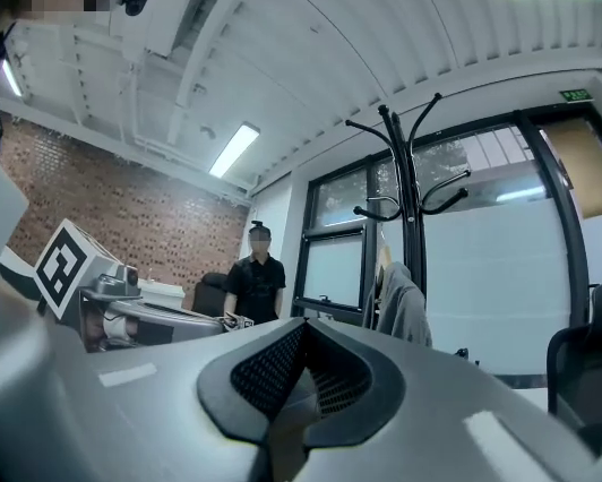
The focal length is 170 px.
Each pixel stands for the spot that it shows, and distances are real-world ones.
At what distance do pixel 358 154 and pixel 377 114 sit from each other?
0.49m

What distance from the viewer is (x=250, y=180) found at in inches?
111.75

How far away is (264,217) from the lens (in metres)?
2.63

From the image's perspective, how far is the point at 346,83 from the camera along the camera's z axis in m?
1.18

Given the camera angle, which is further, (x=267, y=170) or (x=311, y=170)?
(x=267, y=170)

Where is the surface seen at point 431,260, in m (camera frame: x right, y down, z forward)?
(1.002, 0.154, 1.107)

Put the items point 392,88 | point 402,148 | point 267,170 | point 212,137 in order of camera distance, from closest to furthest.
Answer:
point 402,148
point 392,88
point 212,137
point 267,170

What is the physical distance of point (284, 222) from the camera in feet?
7.00

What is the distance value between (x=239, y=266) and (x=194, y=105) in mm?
1923

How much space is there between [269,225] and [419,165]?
6.411 feet

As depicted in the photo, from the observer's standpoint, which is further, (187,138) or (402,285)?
(187,138)

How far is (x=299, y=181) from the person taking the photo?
2296mm

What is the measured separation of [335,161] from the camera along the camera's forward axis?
193.9 centimetres

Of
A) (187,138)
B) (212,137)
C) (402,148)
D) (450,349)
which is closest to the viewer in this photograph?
(402,148)

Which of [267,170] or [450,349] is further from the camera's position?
[267,170]

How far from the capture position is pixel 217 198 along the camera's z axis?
2830 millimetres

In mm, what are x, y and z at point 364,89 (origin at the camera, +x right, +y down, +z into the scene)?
(575, -1405, 1210)

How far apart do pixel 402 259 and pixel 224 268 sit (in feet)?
8.89

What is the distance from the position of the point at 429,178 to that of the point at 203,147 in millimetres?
2899

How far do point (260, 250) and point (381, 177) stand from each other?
1.42 m

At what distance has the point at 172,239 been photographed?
2.30 metres

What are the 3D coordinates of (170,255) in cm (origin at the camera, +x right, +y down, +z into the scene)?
(-199.4, 21.6, 226.6)

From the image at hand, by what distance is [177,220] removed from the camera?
235.9 centimetres
